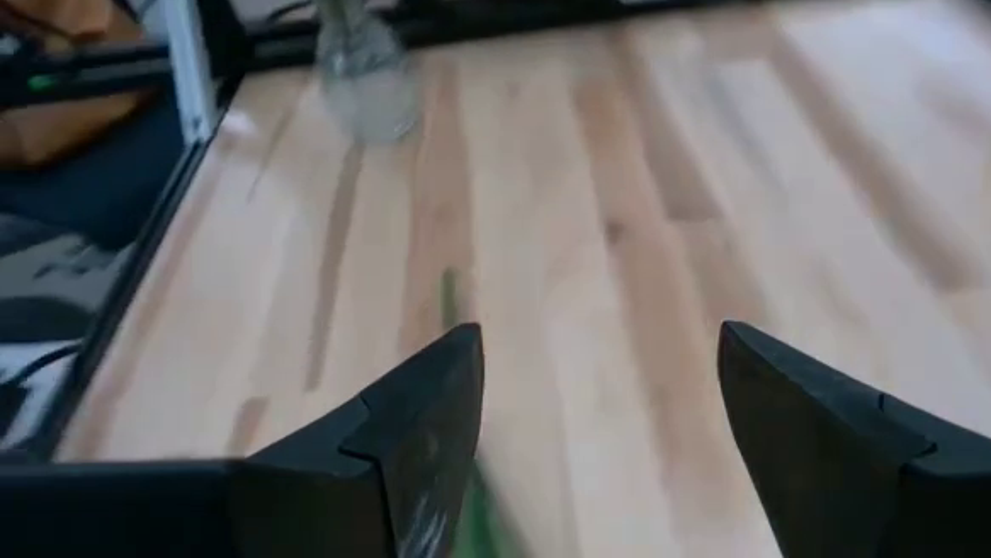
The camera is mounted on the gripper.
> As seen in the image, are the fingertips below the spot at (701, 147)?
Yes.
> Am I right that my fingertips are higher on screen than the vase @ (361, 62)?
No.
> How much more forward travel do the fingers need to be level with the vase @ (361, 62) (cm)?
It's 35.2cm.
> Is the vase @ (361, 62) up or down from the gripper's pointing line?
It's up.
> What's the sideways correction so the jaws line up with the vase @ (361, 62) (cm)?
It comes to 15.9cm to the left.
